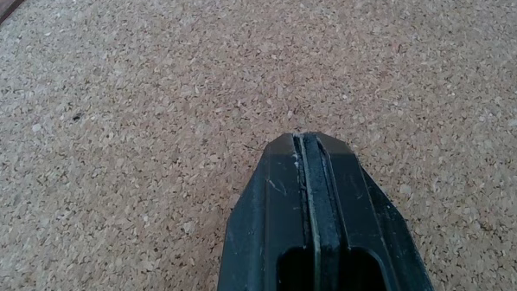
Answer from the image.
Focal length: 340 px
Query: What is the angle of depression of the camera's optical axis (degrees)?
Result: 65
